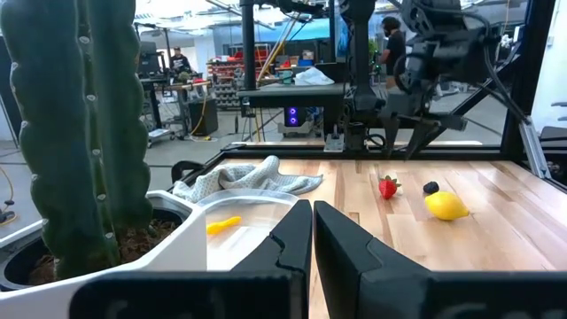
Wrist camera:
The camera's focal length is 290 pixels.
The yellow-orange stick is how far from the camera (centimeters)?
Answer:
47.9 centimetres
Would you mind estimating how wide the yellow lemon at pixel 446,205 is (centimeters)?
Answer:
5.2 centimetres
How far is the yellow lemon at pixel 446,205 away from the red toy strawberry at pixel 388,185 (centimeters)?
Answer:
11.9 centimetres
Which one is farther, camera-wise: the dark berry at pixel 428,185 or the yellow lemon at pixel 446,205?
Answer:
The dark berry
